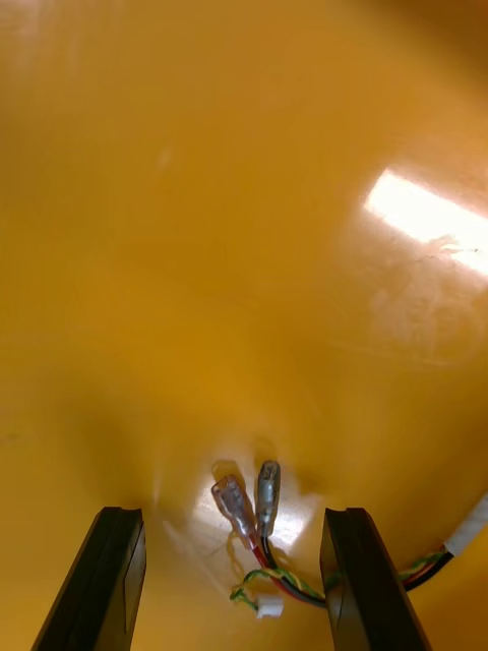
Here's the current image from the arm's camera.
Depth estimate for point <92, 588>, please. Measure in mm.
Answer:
About 79 mm
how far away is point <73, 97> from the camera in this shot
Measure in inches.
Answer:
About 3.0 in
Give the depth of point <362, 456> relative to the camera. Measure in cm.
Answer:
About 10.9 cm
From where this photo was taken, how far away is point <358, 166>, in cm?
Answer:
About 8.5 cm
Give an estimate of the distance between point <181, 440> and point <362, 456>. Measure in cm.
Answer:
About 4.9 cm
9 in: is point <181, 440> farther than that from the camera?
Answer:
No
